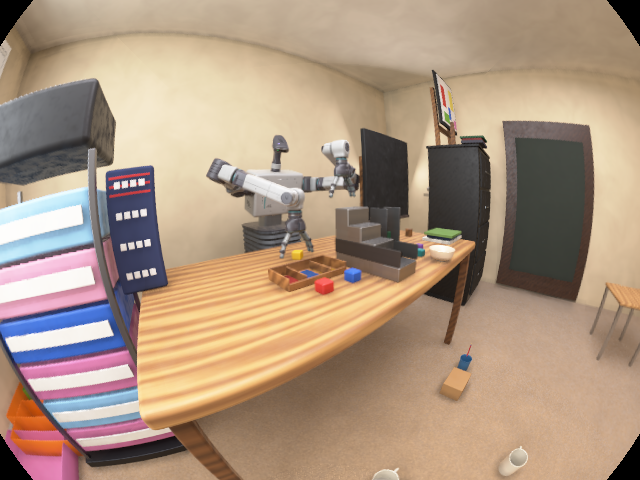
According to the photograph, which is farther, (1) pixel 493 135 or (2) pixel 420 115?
(2) pixel 420 115

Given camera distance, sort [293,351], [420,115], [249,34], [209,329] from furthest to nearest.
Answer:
[420,115] → [249,34] → [209,329] → [293,351]

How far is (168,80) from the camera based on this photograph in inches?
47.07

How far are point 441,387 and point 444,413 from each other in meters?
0.192

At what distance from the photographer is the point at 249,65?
159.6 centimetres

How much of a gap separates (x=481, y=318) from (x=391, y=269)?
1.566 metres

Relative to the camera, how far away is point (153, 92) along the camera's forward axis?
45.23 inches

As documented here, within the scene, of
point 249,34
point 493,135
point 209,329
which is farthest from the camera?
point 493,135

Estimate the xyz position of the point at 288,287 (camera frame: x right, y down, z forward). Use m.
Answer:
(-0.091, 0.137, 0.638)

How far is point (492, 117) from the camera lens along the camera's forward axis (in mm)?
1789

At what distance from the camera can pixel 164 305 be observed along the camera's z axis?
52.5cm

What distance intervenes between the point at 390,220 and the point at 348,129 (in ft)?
6.379

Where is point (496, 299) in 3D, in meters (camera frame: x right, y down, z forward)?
(1.828, 0.616, 1.777)

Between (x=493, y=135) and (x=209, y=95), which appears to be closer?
(x=209, y=95)

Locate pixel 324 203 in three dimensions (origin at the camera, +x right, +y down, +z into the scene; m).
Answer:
(0.049, -0.397, 2.429)

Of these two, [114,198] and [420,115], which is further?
[420,115]

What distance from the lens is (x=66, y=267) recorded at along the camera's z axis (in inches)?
13.49

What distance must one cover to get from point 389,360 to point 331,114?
246.0 centimetres

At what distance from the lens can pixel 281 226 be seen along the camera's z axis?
58.13 inches

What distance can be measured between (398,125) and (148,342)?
342.8cm

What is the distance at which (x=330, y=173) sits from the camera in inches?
95.30

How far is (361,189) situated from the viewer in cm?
132.7

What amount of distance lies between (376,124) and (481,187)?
1830 mm
